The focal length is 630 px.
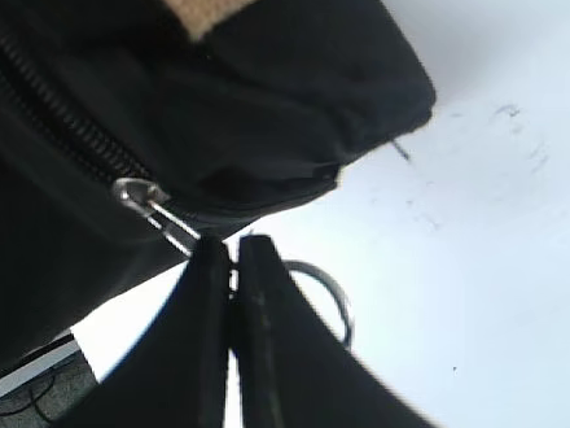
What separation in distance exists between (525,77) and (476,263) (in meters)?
0.093

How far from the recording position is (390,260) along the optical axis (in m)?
0.335

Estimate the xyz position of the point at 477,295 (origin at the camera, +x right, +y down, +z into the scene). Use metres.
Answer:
(0.095, 0.040, 0.331)

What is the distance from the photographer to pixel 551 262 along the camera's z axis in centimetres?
32.1

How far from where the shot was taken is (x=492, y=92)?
1.002ft

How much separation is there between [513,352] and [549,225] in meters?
0.067

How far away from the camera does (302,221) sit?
338 mm

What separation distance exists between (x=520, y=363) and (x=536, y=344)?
13 mm

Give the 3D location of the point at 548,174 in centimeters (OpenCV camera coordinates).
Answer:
(12.4, -1.9, 31.0)

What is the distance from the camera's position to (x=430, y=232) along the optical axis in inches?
12.90

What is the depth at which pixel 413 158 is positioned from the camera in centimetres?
32.0

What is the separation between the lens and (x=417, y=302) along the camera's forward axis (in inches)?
13.29

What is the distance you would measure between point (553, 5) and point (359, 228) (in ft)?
0.453

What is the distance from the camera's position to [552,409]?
1.106 ft

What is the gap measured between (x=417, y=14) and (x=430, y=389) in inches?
7.51

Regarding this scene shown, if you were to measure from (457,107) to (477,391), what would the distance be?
14.5 centimetres

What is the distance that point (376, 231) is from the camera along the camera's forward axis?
1.091ft

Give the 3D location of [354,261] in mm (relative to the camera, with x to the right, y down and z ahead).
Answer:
(36, 24, 338)
